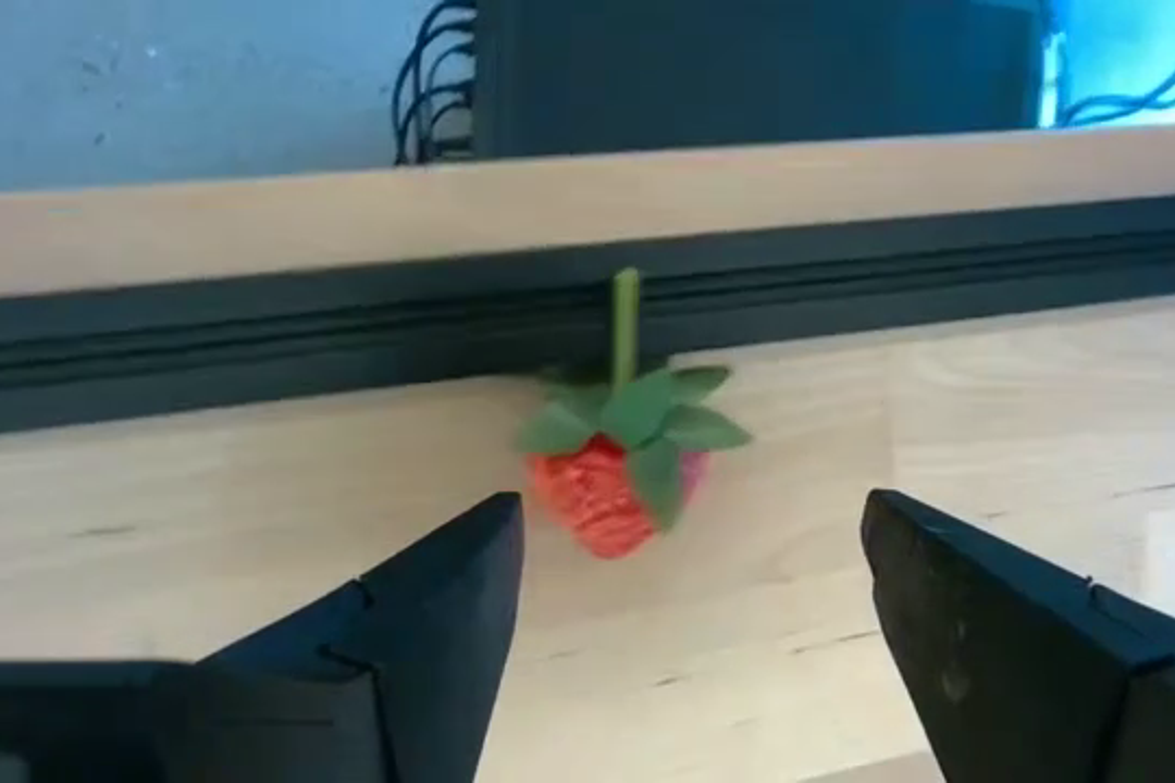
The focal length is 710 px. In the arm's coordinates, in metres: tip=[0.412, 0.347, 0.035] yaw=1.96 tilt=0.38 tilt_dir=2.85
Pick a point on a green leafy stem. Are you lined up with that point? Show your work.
Green leafy stem: pixel (645, 405)
Going straight down, the gripper lands at: (658, 509)
Gap right in the image: about -0.003 m
Gap up in the image: about 0.017 m
Image right, in the arm's axes = (cos(yaw), sin(yaw)) = (cos(1.96), sin(1.96)) = (-0.379, 0.925)
Image up, in the arm's axes = (-sin(yaw), cos(yaw)) = (-0.925, -0.379)
Move = gap right * image right + gap up * image up = -0.003 * (-0.379, 0.925) + 0.017 * (-0.925, -0.379) = (-0.015, -0.009) m
Goal = tip + move = (0.412, 0.347) + (-0.015, -0.009) = (0.397, 0.338) m
Length of the move = sqrt((-0.015)^2 + (-0.009)^2) = 0.017 m
Lined up (within 0.02 m)? 0.017 < 0.02, so yes
